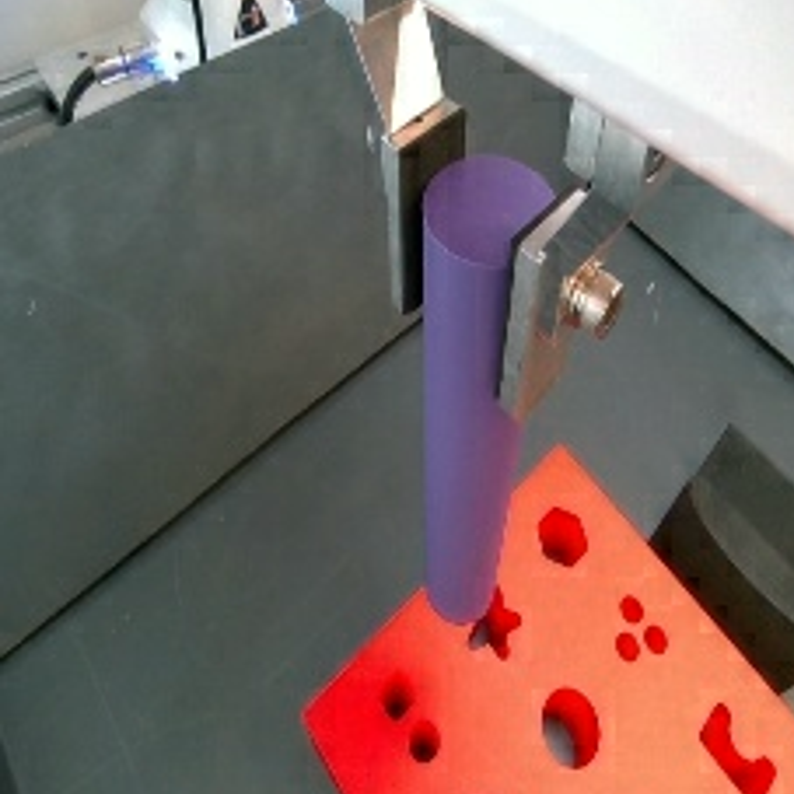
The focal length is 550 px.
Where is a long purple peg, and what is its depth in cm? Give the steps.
Position in the image: (466, 449)
Opposite edges: (487, 155), (487, 606)
Size in the image = 606 - 155 = 451 px
Actual size ≈ 15.3 cm
Depth = focal length × actual size / size in the image = 550 × 15.3 / 451 = 18.7 cm
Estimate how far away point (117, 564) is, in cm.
38.9
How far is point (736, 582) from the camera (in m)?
0.374
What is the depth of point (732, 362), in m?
0.524
